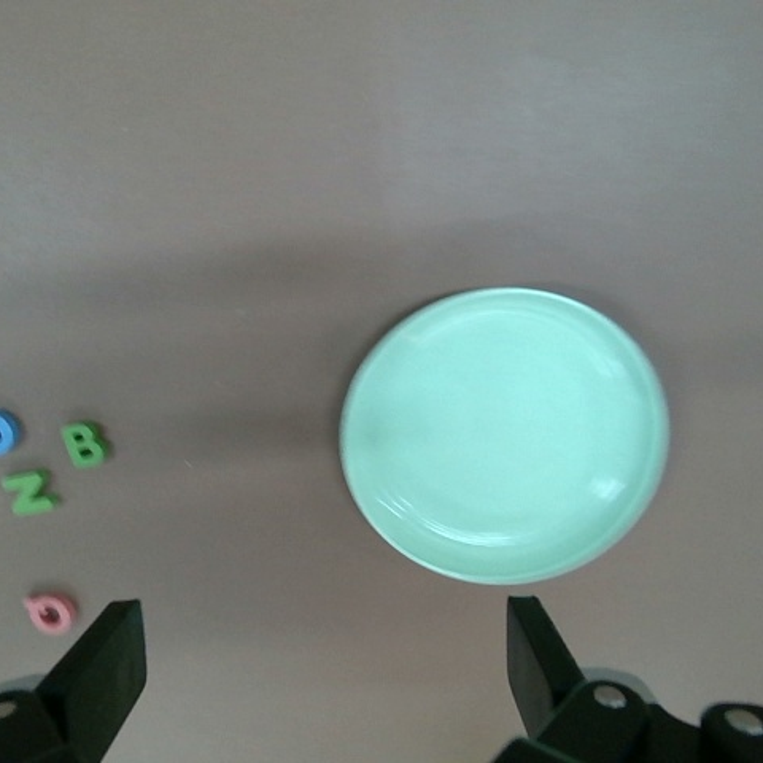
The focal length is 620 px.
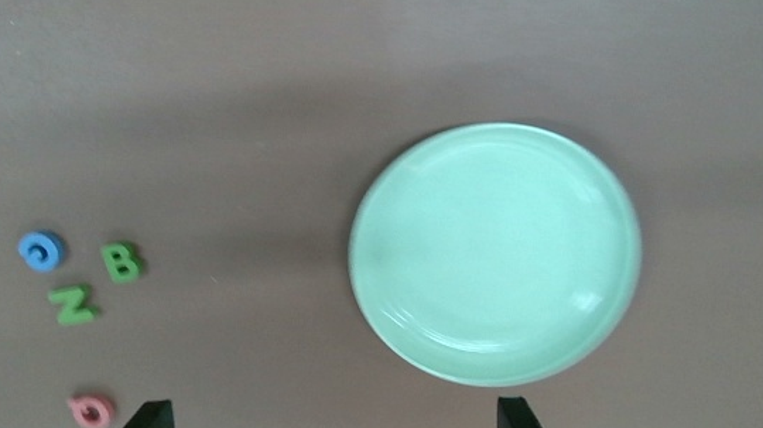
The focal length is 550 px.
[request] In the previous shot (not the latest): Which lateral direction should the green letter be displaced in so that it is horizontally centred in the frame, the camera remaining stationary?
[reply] Right
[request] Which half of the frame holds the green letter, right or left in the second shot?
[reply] Left
